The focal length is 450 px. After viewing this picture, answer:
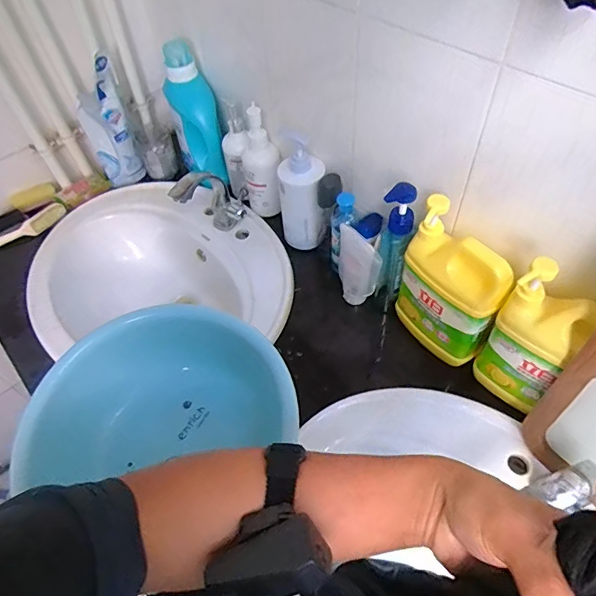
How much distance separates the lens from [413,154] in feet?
2.08

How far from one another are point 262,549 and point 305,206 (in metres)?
0.62

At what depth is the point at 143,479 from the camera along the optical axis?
1.007 ft

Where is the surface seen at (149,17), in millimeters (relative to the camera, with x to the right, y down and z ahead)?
(-298, -563, 910)

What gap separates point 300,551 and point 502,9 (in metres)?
0.49

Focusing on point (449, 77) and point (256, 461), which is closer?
point (256, 461)

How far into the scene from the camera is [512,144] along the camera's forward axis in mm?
504

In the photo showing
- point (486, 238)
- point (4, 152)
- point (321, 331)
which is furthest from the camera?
point (4, 152)

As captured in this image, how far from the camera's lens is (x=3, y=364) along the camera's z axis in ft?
4.02

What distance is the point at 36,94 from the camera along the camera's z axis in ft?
3.21

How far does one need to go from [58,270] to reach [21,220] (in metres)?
0.18

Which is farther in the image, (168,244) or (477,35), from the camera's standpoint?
(168,244)

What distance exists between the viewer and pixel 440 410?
2.079ft

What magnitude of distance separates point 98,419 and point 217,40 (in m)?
0.80

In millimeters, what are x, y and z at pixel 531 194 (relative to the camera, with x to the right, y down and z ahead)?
(270, -119, 522)

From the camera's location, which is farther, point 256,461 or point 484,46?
point 484,46

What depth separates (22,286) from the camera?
81.9 cm

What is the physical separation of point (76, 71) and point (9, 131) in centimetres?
17.8

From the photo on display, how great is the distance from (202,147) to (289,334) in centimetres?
45.9

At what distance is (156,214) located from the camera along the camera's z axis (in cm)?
99.1

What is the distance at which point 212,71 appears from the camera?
0.89m

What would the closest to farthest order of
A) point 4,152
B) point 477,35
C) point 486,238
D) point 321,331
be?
point 477,35, point 486,238, point 321,331, point 4,152

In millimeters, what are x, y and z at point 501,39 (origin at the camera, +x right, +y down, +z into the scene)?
(202, -257, 450)
